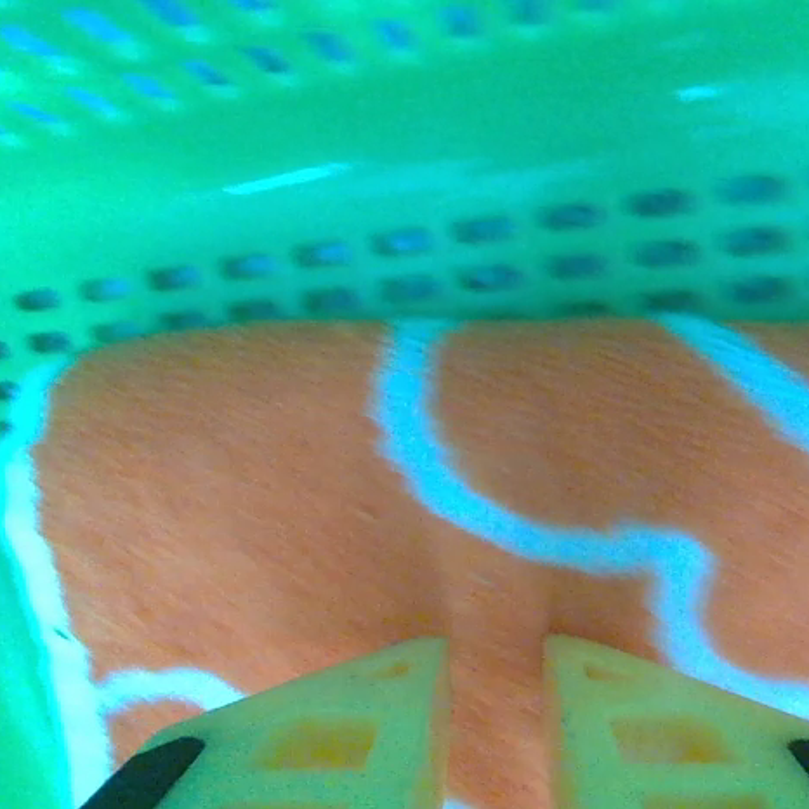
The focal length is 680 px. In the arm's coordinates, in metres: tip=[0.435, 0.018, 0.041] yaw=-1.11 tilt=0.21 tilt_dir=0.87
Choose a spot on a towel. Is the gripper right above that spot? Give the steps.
Towel: at (783, 513)
Going straight down, the gripper lands at: (496, 665)
Error right in the picture ≈ 0.037 m
Error up in the picture ≈ 0.024 m
Picture right, in the arm's axes = (cos(yaw), sin(yaw)) = (cos(-1.11), sin(-1.11)) = (0.445, -0.896)
Picture up, in the arm's axes = (-sin(yaw), cos(yaw)) = (0.896, 0.445)
Move = error right × picture right + error up × picture up = 0.037 × (0.445, -0.896) + 0.024 × (0.896, 0.445) = (0.038, -0.022) m
New position = tip + move = (0.435, 0.018) + (0.038, -0.022) = (0.473, -0.004) m
Length of the move = √(0.038² + (-0.022)²) = 0.044 m
Lined up (within 0.02 m)? 0.044 ≥ 0.02, so no
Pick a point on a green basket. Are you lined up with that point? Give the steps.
Green basket: at (148, 165)
Going straight down, the gripper lands at: (496, 665)
Error right in the picture ≈ -0.050 m
Error up in the picture ≈ 0.068 m
Picture right, in the arm's axes = (cos(yaw), sin(yaw)) = (cos(-1.11), sin(-1.11)) = (0.445, -0.896)
Picture up, in the arm's axes = (-sin(yaw), cos(yaw)) = (0.896, 0.445)
Move = error right × picture right + error up × picture up = -0.050 × (0.445, -0.896) + 0.068 × (0.896, 0.445) = (0.039, 0.075) m
New position = tip + move = (0.435, 0.018) + (0.039, 0.075) = (0.474, 0.093) m
Length of the move = √(0.039² + 0.075²) = 0.085 m
Lined up (within 0.02 m)? 0.085 ≥ 0.02, so no
